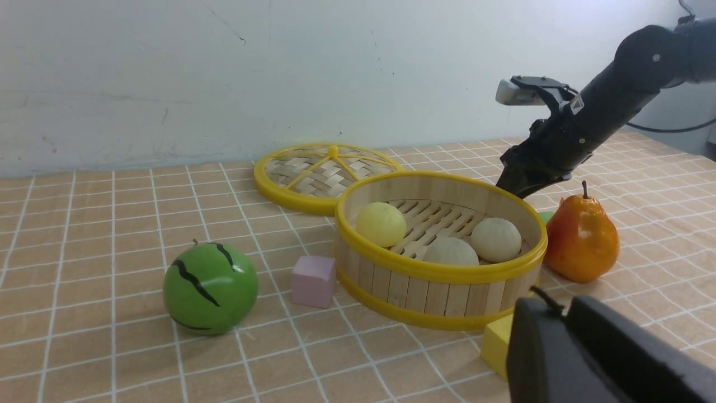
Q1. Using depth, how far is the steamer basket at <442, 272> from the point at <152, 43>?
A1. roughly 0.499 m

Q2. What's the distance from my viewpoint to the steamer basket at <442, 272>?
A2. Around 0.440 m.

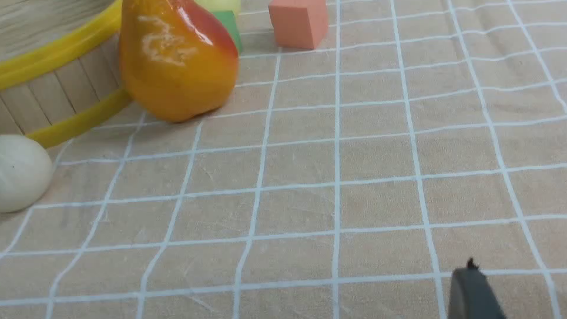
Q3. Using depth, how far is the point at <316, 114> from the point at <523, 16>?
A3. roughly 0.198 m

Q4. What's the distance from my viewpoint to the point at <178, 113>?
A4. Around 0.383 m.

